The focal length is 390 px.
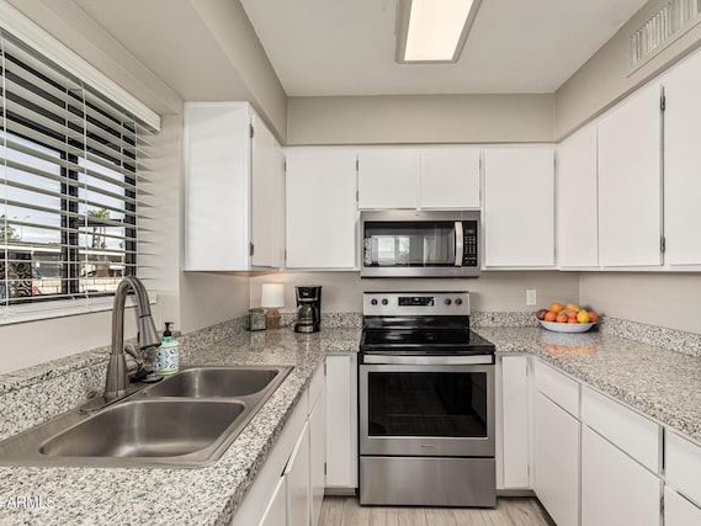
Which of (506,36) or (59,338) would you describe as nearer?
(59,338)

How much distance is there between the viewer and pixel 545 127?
253 cm

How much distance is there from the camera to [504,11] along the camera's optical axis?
1.74 meters

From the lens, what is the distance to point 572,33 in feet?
6.24

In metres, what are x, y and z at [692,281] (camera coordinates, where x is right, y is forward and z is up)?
(1.60, 1.80, -0.09)

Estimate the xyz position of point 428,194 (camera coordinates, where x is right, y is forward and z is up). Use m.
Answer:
(0.50, 2.54, 0.45)

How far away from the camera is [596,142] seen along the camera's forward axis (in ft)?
6.79

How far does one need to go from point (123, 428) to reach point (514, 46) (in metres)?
2.38

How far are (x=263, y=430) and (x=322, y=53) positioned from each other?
1.88m

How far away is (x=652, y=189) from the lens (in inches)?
64.8

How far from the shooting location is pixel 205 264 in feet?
6.42

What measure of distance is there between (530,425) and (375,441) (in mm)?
862

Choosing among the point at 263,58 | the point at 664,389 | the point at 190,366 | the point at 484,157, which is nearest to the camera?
the point at 664,389

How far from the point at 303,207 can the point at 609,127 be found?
69.5 inches

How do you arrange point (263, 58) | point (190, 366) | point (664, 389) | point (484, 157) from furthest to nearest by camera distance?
point (484, 157), point (263, 58), point (190, 366), point (664, 389)

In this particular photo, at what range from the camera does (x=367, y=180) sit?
2.57 metres

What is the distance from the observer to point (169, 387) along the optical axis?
61.0 inches

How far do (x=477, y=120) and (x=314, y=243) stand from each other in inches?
52.6

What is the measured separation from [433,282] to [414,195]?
67cm

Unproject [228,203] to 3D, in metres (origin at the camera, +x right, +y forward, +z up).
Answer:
(-0.60, 1.96, 0.29)

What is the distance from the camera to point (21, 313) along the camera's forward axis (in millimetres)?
1198

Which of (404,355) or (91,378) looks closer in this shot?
(91,378)
